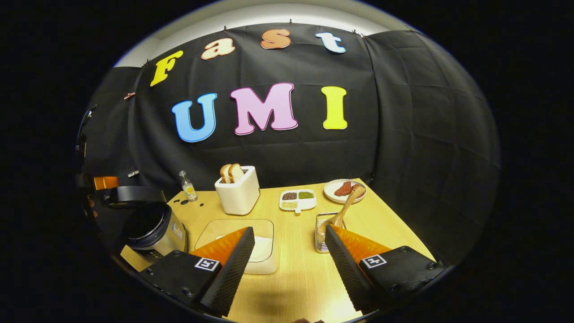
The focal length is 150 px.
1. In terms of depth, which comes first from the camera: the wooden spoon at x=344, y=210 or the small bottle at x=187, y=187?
the wooden spoon
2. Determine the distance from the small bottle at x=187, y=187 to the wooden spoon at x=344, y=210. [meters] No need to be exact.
~0.77 m
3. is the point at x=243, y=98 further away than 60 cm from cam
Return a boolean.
true
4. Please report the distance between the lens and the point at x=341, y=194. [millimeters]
~635 mm
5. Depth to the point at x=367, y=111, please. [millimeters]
~833 mm
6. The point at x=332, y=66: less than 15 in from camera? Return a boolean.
false
